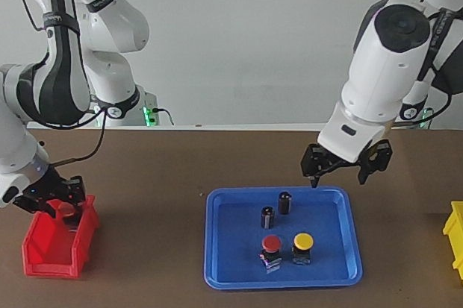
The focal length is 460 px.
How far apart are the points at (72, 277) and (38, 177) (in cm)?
24.2
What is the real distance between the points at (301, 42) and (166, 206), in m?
0.99
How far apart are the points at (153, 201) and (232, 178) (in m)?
0.20
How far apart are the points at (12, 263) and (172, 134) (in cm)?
50.6
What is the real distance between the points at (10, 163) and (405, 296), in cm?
79.2
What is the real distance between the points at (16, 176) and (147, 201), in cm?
35.1
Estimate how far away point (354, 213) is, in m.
1.07
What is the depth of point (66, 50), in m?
0.74
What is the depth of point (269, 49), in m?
1.76
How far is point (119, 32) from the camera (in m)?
1.08
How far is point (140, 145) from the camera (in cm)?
120.7
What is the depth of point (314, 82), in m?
1.89
